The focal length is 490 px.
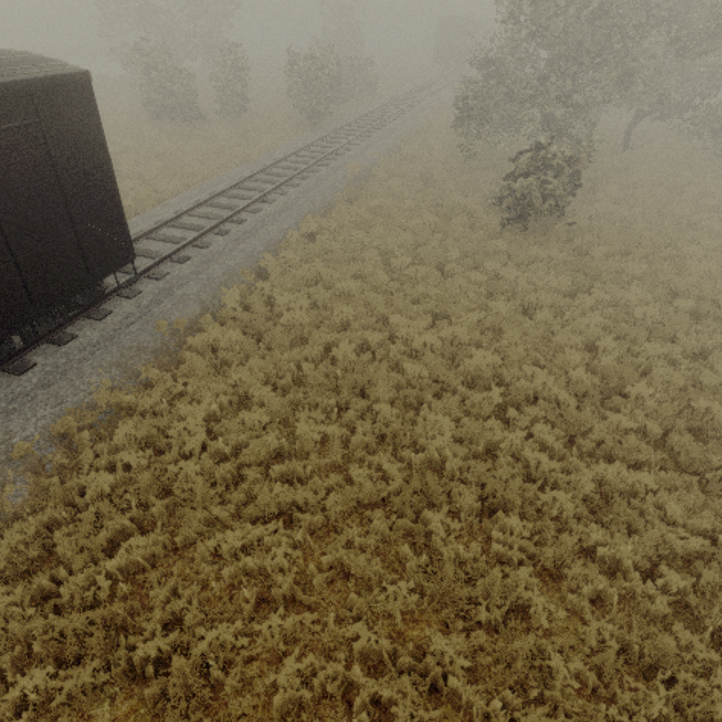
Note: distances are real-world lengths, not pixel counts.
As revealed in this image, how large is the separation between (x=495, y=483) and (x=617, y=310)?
23.2 ft

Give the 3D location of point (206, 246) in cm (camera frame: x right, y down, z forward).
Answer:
(-444, -332, 1398)

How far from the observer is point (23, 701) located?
5651 mm

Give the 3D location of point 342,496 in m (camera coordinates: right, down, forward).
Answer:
(-0.29, 2.14, 7.79)

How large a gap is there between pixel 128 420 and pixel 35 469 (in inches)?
61.5

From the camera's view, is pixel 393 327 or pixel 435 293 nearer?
pixel 393 327

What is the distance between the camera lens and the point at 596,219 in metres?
17.2

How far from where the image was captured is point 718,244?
15.8 meters

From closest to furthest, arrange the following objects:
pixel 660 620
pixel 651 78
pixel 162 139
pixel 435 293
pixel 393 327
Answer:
pixel 660 620 → pixel 393 327 → pixel 435 293 → pixel 651 78 → pixel 162 139

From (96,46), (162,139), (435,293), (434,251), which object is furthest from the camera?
(96,46)

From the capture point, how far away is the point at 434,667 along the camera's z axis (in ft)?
19.0

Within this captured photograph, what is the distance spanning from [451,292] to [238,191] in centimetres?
969

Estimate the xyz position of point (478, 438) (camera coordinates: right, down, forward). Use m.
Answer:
(2.14, 1.40, 8.94)

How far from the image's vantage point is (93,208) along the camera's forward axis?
30.7ft

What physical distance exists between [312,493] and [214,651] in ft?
7.67

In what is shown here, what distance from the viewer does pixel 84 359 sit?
987 cm

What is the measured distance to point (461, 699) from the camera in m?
5.75

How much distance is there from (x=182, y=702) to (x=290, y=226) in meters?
13.5

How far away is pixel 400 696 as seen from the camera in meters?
5.57

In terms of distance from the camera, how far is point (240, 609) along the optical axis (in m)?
6.56

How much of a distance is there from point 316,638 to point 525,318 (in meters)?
8.83

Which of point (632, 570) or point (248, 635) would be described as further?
point (632, 570)
